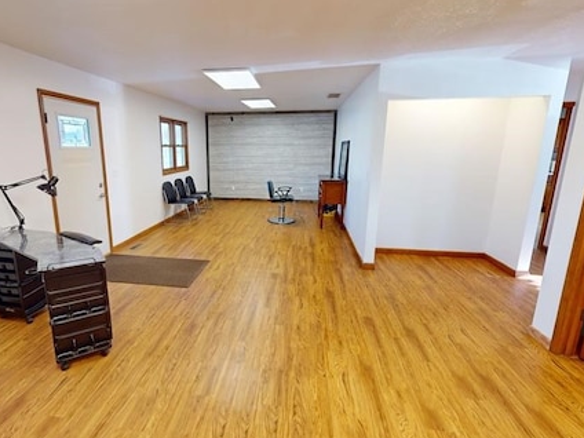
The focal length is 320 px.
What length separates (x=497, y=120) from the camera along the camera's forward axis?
438 cm

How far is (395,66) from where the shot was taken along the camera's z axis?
12.0 ft

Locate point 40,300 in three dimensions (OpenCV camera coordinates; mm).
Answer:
(-2337, 760, 2613)

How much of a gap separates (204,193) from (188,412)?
603 centimetres

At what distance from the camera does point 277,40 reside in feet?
8.97

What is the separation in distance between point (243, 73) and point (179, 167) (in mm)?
3772

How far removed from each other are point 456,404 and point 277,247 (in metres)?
3.22

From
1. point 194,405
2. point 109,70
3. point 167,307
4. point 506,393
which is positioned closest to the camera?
point 194,405

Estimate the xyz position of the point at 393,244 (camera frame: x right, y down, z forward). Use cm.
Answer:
(140, 37, 486)

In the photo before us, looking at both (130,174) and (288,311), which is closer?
(288,311)

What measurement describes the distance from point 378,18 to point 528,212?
9.61 feet

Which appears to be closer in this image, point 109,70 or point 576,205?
point 576,205

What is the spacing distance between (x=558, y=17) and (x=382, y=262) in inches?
113

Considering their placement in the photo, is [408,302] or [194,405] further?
[408,302]

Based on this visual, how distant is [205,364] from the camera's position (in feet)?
7.17

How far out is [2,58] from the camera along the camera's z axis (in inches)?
96.9

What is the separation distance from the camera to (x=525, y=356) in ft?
8.53

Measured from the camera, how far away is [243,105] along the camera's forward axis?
23.2 ft

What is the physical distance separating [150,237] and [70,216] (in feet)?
5.78

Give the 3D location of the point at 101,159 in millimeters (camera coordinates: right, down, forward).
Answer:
(-2623, -821, 3980)

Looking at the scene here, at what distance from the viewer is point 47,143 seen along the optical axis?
3.01 m

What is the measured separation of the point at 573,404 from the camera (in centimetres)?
216

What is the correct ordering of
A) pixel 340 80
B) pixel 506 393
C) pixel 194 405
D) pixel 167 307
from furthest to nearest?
1. pixel 340 80
2. pixel 167 307
3. pixel 506 393
4. pixel 194 405
